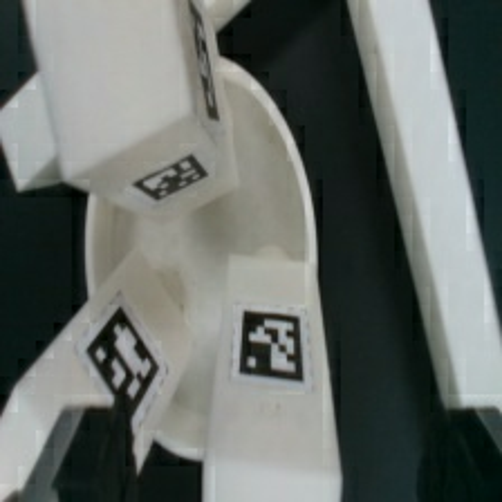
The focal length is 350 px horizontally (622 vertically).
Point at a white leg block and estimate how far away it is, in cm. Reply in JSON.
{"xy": [272, 435], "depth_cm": 9.4}
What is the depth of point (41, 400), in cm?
10.0
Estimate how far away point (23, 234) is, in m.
0.187
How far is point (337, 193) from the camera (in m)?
0.175
